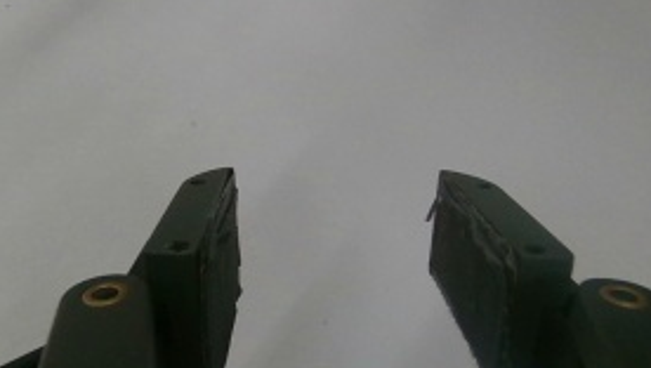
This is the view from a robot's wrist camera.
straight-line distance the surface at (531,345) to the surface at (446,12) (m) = 0.176
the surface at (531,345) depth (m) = 0.079
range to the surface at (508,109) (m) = 0.207
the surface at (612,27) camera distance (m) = 0.231
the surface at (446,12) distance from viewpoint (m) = 0.224
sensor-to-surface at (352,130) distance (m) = 0.195
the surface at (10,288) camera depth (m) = 0.158
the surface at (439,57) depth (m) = 0.214
